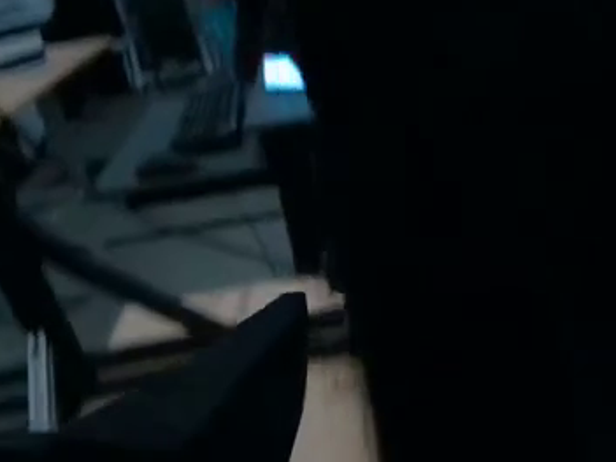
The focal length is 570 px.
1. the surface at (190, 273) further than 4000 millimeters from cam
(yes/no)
no
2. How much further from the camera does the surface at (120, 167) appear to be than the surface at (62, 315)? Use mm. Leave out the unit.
490
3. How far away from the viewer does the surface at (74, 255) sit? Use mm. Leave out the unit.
639
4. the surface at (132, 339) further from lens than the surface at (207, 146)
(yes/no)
no
